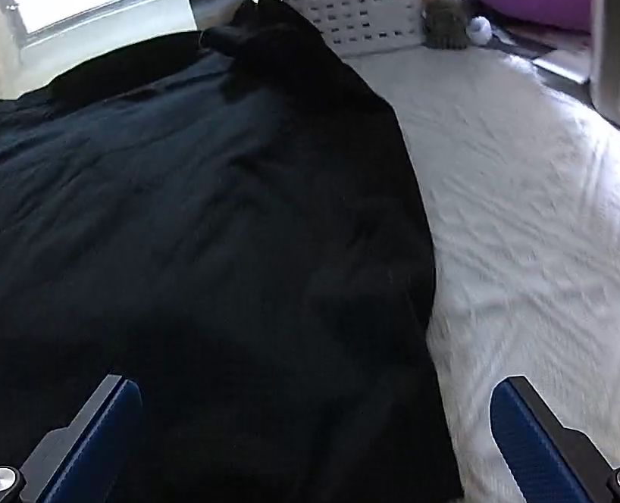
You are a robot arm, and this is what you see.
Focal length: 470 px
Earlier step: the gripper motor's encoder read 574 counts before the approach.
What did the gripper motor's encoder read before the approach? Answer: It read 574 counts before the approach.
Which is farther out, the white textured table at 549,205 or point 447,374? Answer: white textured table at 549,205
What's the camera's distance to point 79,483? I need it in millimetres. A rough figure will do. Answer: 77
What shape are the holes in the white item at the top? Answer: Small and roughly rectangular.
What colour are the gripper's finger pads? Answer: The gripper's finger pads are dark blue.
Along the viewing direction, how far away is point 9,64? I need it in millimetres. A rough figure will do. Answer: 487
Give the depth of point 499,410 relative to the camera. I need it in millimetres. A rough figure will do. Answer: 106
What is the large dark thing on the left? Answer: It is a piece of black cloth, possibly a garment.
